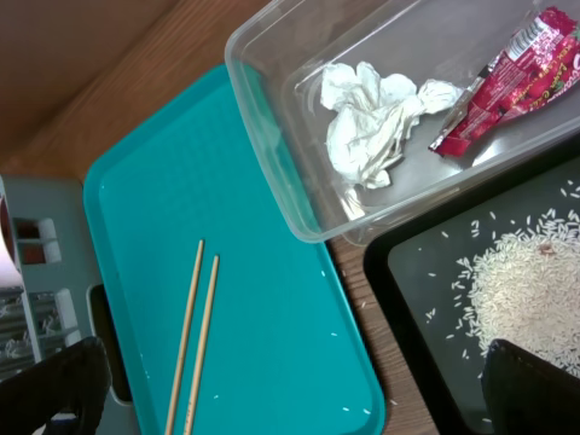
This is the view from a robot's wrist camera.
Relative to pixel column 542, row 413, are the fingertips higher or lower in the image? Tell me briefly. In the image, the fingertips appear higher than pixel column 542, row 413.
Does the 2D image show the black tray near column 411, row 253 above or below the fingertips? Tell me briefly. In the 2D image, the black tray near column 411, row 253 is above the fingertips.
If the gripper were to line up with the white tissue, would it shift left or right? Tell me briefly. Right, that's it.
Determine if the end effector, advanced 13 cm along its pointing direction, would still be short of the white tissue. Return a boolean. True
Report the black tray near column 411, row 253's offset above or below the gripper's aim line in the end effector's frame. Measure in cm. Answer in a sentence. The up/down offset of the black tray near column 411, row 253 from the tool axis, in the gripper's own frame, is 9.9 cm down.
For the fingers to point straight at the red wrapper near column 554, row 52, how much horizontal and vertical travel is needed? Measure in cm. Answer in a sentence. Correction is 19.0 cm right and 6.2 cm up.
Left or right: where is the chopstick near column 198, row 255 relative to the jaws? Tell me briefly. Confirmed: left.
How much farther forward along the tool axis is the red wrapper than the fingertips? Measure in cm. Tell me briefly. 23.9 cm in the pointing direction.
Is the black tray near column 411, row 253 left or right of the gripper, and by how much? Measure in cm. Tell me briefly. 10.0 cm right to line up with the black tray.
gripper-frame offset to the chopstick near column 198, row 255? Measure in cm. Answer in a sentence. Measured from the fingertips in the gripper's frame, the chopstick near column 198, row 255 lies 11.0 cm left, 15.6 cm down and 31.5 cm forward.
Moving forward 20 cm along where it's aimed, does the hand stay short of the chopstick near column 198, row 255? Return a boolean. True
